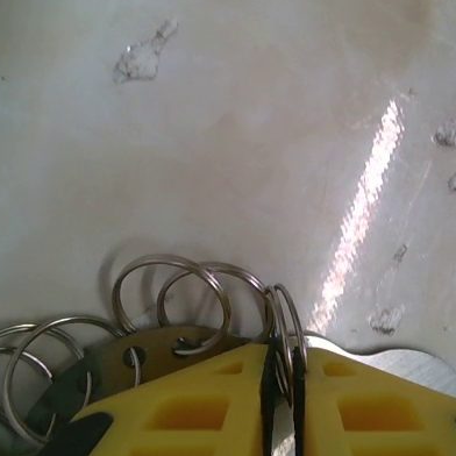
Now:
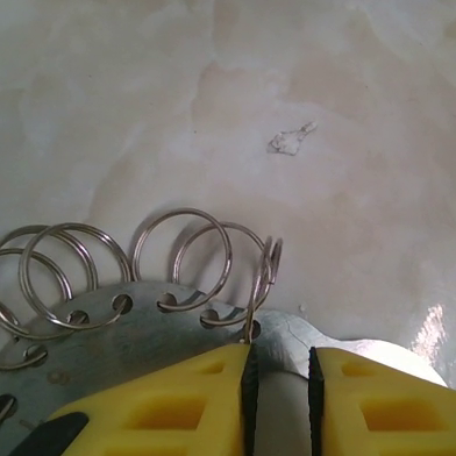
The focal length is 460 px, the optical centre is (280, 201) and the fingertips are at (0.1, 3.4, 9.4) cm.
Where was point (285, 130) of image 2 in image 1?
[134, 43]
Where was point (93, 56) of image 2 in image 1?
out of view
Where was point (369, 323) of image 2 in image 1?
[281, 269]
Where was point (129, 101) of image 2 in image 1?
out of view
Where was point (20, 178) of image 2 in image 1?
out of view
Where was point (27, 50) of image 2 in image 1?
out of view
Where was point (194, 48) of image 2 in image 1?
out of view
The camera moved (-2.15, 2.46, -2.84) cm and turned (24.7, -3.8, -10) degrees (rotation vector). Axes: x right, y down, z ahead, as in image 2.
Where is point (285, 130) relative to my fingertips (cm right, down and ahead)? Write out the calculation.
Match in image 1: (134, 43)
Lens distortion: small
With the camera's turn undone = (134, 43) rotated by (-24.7, 3.8, 10) degrees = (185, 229)
Disparity in x = 185 - 285 = -100 px
Pixels from centre = 185 - 280 = -95 px
Depth = (focal length * move right - pixels from centre * move ahead) / disparity = (460 * (-2.15) - (-95) * (-2.84)) / (-100) = (-989 - 269.8) / (-100) = -1258.8 / (-100) = 12.6 cm
Right of the camera = (x - centre x) * depth / focal length = (285 - 280) * 12.6 / 460 = 0.1 cm
Down from the camera = (y - centre y) * depth / focal length = (130 - 201) * 12.6 / 460 = -1.9 cm
Offset = (right, down, depth) - fingertips = (0.1, -1.9, 12.6) - (0.1, 3.4, 9.4) = (0.0, -5.3, 3.2) cm
Would the fingertips close on that exact spot? no
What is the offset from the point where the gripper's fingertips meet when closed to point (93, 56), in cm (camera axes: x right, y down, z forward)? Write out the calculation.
Match in image 1: out of view, so can't triangulate
Depth ≈ 11.8 cm
Right of the camera = (x - centre x) * depth / focal length = (93 - 280) * 11.8 / 460 = -4.8 cm
Down from the camera = (y - centre y) * depth / focal length = (56 - 201) * 11.8 / 460 = -3.7 cm
Offset = (right, down, depth) - fingertips = (-4.8, -3.7, 11.8) - (0.1, 3.4, 9.4) = (-4.9, -7.1, 2.4) cm
Would the fingertips close on that exact spot? no
